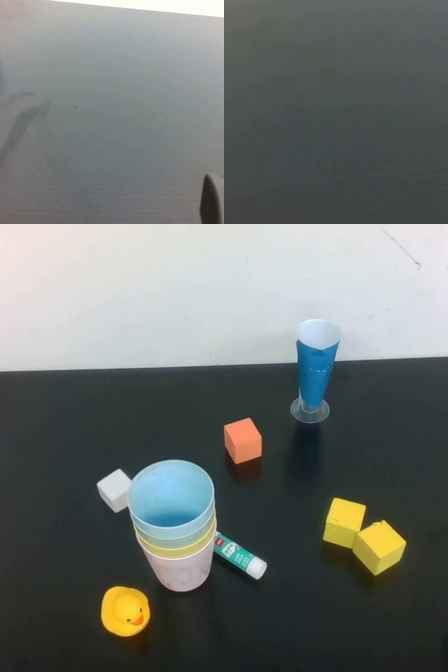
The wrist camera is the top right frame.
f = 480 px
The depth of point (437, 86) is 308 mm.
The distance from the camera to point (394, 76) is 319 mm.
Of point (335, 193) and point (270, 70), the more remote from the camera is point (270, 70).
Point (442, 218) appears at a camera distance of 232 mm.
